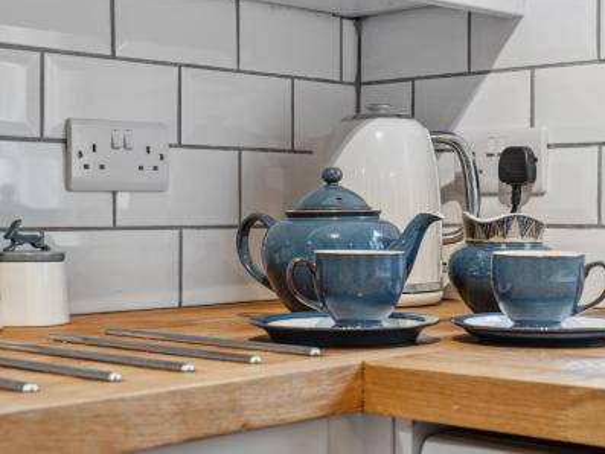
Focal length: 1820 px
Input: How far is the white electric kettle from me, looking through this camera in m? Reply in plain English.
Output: I'd say 2.05 m.
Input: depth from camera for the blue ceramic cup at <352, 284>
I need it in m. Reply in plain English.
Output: That's 1.67 m.
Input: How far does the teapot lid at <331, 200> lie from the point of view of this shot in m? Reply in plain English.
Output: Estimated at 1.89 m.
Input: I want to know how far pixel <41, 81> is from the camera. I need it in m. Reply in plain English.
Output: Close to 1.95 m.
